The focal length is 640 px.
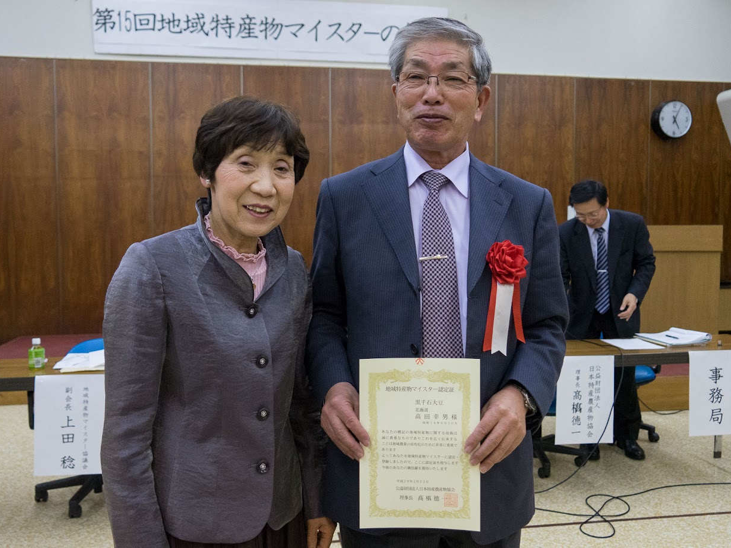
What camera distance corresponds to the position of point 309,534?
1301mm

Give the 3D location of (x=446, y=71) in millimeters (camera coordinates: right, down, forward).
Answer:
(160, -401, 1256)

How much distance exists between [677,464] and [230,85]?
4.97 m

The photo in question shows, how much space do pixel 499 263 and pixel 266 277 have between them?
45 cm

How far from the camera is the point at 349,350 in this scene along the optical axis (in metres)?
1.29

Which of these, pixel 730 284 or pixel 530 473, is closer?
pixel 530 473

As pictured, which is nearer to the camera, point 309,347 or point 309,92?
point 309,347

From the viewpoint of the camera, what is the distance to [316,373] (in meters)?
1.26

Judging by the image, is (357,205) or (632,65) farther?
(632,65)

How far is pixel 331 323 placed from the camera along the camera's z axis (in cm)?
132

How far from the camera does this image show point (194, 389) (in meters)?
1.13

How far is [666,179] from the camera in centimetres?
710

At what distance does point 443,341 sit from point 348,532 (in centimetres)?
45

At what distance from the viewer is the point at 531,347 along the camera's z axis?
1260 mm

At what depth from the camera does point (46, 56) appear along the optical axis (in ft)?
19.4

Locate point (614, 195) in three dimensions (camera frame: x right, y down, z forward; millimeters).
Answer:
(2742, -866, 7000)

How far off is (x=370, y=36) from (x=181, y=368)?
585cm

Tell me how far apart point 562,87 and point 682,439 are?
4050 mm

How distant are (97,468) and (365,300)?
203cm

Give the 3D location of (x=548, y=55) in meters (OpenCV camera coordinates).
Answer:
(1.95, -2.33, 6.78)

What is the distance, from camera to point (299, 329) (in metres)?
1.26
